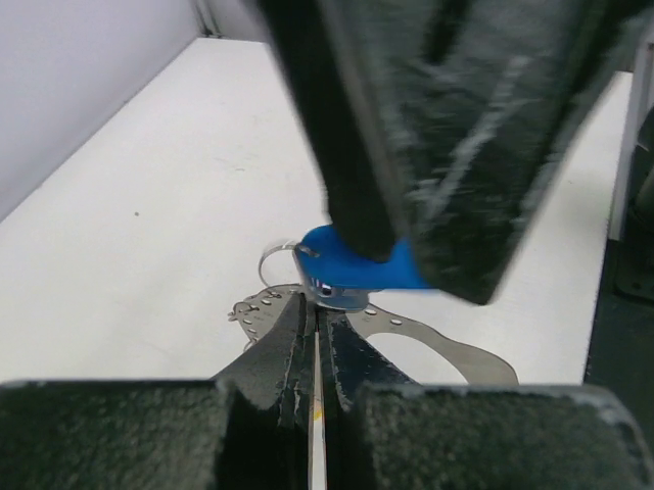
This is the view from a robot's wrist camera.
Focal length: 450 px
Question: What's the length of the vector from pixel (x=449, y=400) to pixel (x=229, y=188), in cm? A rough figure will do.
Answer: 54 centimeters

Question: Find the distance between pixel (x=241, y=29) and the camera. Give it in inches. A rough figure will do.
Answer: 32 inches

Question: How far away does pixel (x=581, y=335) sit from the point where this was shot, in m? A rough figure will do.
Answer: 0.36 meters

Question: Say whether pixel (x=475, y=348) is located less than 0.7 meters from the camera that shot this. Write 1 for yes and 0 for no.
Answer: 1

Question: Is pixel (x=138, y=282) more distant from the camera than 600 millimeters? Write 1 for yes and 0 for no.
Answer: 0

